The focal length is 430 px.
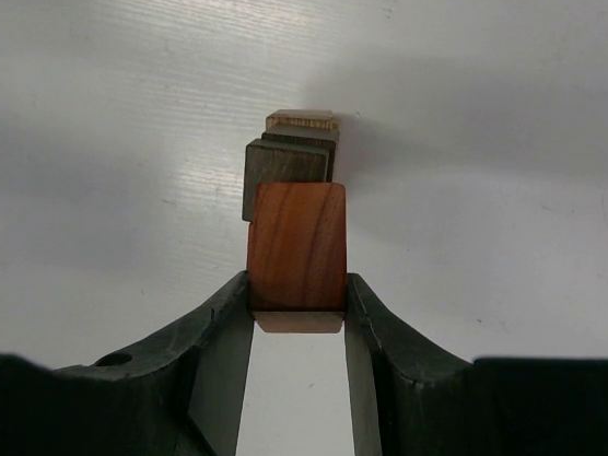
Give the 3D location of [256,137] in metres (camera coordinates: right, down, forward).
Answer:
(-0.030, -0.058, 0.275)

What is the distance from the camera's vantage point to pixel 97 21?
0.262 meters

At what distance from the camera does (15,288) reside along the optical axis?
33.9 cm

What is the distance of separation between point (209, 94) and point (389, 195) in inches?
5.13

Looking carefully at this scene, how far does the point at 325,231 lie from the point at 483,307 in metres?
0.210

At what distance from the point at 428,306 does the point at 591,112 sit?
15.8 cm

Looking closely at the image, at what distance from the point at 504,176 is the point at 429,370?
0.229m

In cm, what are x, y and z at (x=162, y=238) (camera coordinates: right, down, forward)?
(-10.1, 0.8, 30.8)

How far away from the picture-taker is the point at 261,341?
0.329m

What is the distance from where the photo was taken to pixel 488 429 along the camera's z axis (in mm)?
33

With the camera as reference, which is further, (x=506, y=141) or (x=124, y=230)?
(x=124, y=230)

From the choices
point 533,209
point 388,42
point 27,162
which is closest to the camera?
point 388,42

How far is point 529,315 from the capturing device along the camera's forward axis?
0.968 feet

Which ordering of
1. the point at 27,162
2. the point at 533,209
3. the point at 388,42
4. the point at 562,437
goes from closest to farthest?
the point at 562,437
the point at 388,42
the point at 533,209
the point at 27,162

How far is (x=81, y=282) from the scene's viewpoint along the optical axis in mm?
330

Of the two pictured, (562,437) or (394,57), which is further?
(394,57)

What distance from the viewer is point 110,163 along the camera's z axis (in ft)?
0.961

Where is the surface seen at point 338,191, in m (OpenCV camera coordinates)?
(0.011, -0.012, 0.139)

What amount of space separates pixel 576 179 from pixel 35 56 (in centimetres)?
34.8

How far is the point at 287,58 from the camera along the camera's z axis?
0.840 feet

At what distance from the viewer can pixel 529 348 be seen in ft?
0.998

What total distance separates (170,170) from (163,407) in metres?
0.246

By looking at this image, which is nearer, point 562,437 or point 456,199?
point 562,437
